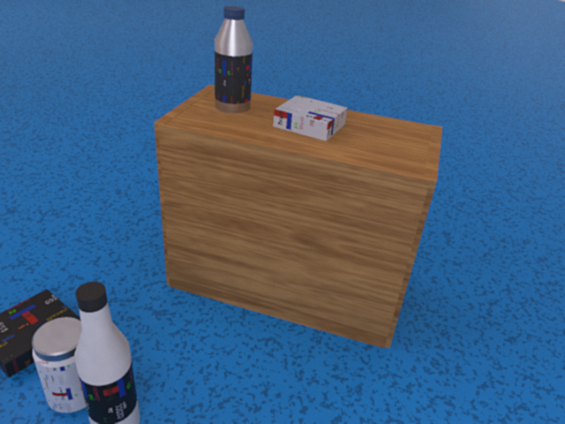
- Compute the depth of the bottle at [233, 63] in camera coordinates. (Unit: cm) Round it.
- About 70 centimeters
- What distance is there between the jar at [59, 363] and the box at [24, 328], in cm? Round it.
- About 17 centimeters
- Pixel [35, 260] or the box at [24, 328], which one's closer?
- The box at [24, 328]
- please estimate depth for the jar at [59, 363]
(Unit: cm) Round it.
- About 59 centimeters
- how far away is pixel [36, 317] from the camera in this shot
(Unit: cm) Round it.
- About 74 centimeters
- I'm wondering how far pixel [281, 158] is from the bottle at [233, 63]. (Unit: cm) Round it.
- About 17 centimeters
